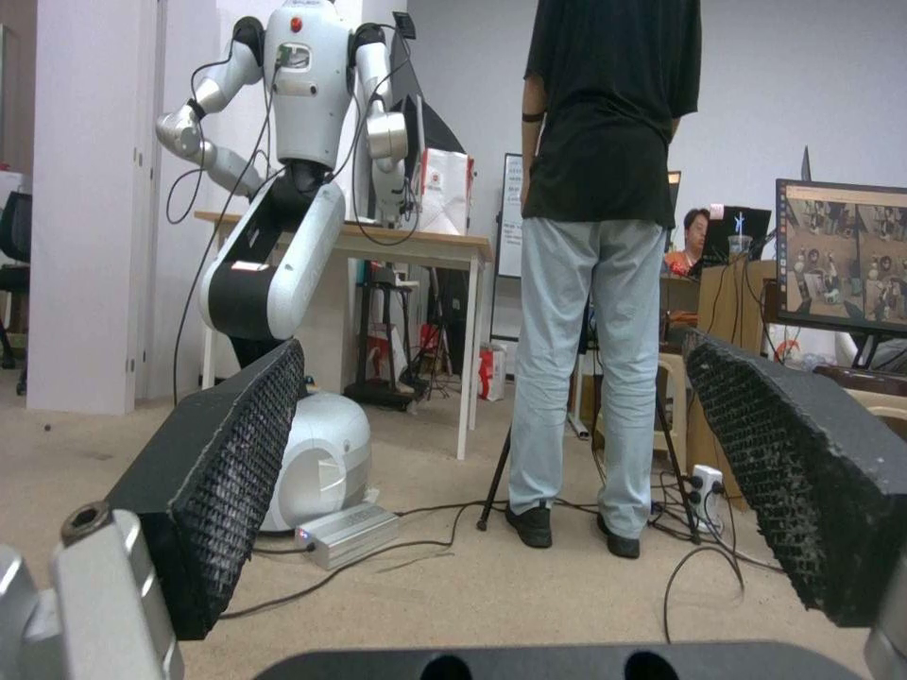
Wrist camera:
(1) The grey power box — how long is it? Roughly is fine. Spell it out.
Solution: twenty-two centimetres
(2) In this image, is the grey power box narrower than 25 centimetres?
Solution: yes
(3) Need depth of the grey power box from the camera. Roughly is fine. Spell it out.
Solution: one hundred four centimetres
